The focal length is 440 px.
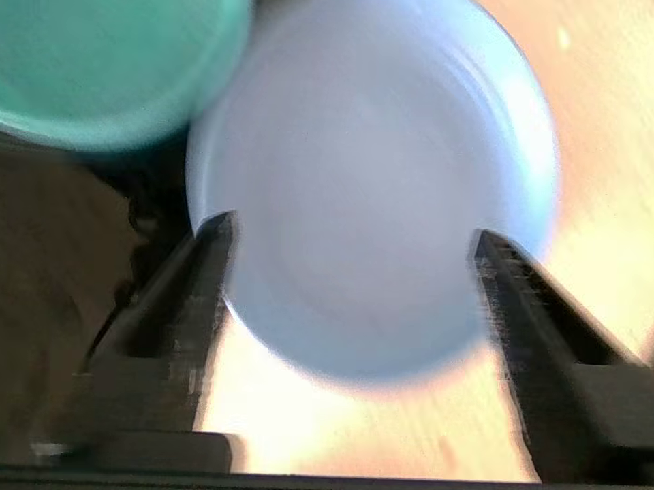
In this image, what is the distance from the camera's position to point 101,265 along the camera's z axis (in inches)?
8.27

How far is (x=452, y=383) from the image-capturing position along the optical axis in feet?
0.906

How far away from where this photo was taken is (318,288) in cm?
23.9

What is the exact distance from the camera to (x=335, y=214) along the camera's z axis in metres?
0.242

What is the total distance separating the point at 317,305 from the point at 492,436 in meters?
0.153

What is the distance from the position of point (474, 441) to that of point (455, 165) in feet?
0.571

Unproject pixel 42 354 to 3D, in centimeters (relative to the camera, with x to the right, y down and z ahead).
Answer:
(-13.1, 5.0, 19.9)

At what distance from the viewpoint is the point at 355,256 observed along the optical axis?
9.67 inches

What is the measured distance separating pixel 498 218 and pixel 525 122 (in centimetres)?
5.6

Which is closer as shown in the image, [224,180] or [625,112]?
[224,180]

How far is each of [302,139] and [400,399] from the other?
16.0 cm

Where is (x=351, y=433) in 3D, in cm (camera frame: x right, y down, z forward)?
(1.4, 10.9, 25.6)

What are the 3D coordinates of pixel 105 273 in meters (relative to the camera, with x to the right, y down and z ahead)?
(-0.107, 0.014, 0.211)

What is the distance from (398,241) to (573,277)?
0.133 m

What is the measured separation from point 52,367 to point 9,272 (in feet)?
0.156

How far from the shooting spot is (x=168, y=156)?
22.2 cm

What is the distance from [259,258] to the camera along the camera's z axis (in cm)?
23.0

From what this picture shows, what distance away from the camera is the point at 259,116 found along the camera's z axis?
228 mm

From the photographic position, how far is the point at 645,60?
300 mm

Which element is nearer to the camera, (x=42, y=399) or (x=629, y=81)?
(x=42, y=399)
